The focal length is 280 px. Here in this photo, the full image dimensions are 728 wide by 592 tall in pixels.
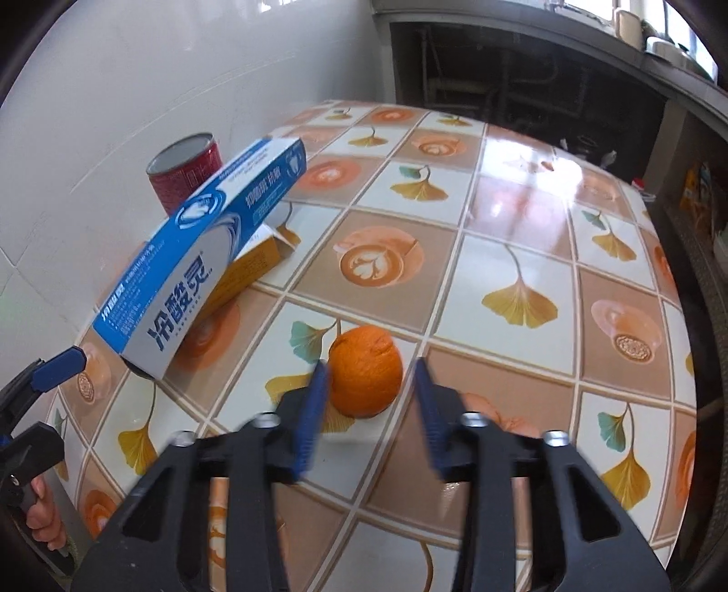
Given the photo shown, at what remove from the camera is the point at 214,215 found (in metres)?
0.14

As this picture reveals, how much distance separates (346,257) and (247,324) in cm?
8.8

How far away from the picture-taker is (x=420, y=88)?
1.10 m

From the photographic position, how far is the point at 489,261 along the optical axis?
196mm

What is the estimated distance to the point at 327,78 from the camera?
21.61 inches

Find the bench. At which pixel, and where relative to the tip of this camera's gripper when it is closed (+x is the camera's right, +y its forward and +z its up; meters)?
[514,273], offset (0.105, 0.058, 0.056)

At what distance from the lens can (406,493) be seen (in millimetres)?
114

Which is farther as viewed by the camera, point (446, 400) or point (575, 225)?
point (575, 225)

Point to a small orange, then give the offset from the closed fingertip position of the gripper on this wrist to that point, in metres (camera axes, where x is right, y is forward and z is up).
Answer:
(366, 371), offset (-0.003, -0.017, 0.007)

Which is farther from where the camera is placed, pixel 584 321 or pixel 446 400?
pixel 584 321

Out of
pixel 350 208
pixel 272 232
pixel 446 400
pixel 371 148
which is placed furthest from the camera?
pixel 371 148

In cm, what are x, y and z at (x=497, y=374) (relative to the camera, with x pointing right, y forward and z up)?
(7.3, 14.6, -4.3)

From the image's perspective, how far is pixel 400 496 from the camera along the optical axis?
11.3 centimetres

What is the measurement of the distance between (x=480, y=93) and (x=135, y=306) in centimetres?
151.5

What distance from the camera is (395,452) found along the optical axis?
0.13 metres

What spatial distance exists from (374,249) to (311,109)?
457 mm

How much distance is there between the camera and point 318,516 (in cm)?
10.9

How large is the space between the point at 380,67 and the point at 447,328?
3.566 feet

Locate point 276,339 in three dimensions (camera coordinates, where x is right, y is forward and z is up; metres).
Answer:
(-0.062, 0.172, -0.025)
